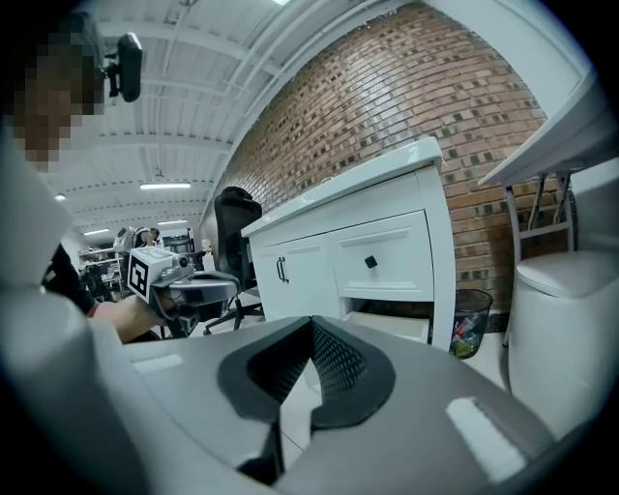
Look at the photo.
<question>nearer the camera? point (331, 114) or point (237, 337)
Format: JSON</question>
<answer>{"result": "point (237, 337)"}</answer>
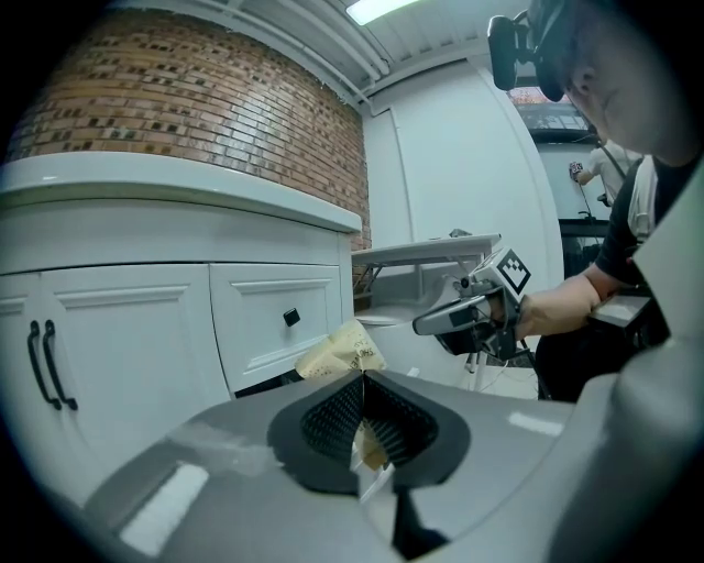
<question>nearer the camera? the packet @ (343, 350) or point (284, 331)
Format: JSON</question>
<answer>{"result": "packet @ (343, 350)"}</answer>
